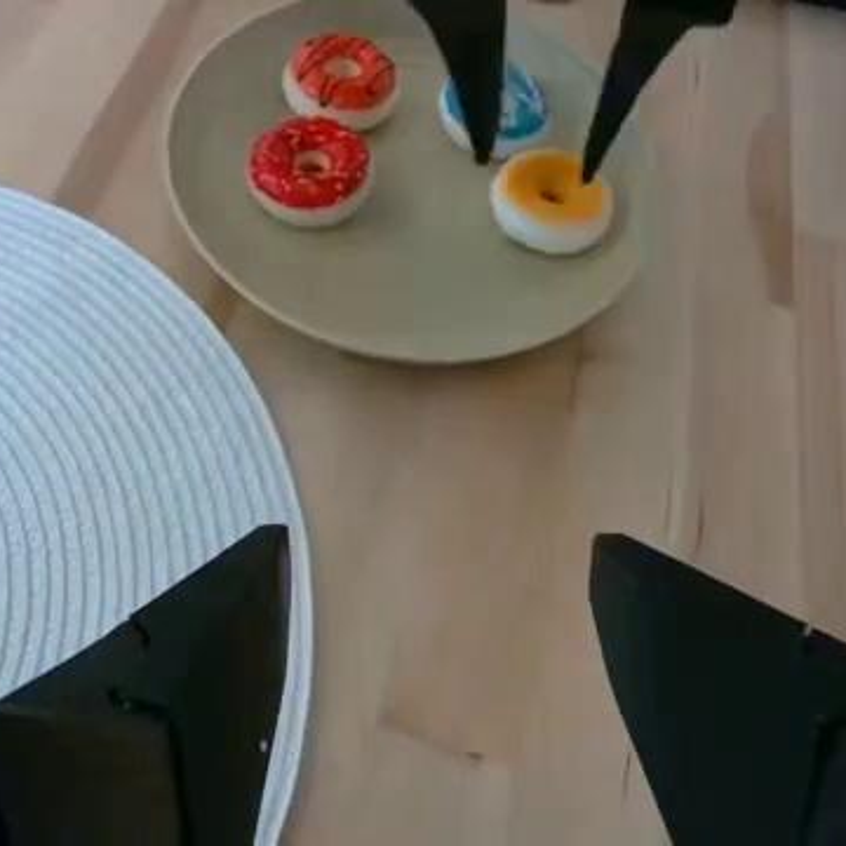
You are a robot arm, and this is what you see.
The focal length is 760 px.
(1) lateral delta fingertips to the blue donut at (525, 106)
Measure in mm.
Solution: right by 51 mm
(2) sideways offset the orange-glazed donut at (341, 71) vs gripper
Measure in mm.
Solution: left by 28 mm
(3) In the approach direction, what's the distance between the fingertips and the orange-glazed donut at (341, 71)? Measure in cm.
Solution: approx. 26 cm
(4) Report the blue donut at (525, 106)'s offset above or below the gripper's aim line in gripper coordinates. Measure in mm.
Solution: up by 75 mm
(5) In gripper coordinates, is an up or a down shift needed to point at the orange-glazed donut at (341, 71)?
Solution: up
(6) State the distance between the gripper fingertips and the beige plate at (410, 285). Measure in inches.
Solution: approx. 8 in
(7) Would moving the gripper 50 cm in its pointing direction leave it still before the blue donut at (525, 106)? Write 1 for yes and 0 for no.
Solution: 0
